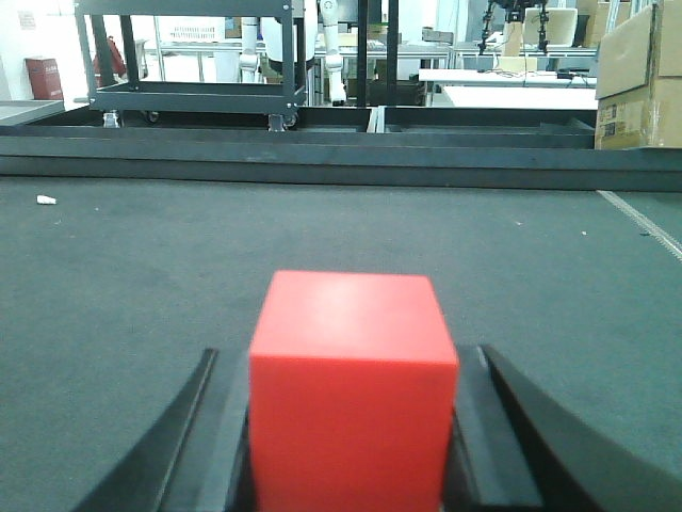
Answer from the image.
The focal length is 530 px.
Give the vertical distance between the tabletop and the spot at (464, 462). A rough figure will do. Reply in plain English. The spot at (464, 462) is 25 centimeters above the tabletop.
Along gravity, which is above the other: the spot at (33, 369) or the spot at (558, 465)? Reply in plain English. The one that's higher is the spot at (558, 465).
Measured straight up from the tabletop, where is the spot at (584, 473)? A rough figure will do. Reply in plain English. Measured up from the tabletop, the spot at (584, 473) is at 26 centimeters.
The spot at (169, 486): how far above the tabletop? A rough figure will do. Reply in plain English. Measured up from the tabletop, the spot at (169, 486) is at 26 centimeters.
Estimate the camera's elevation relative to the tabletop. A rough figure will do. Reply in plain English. The lens's height over the tabletop is 32 centimeters.
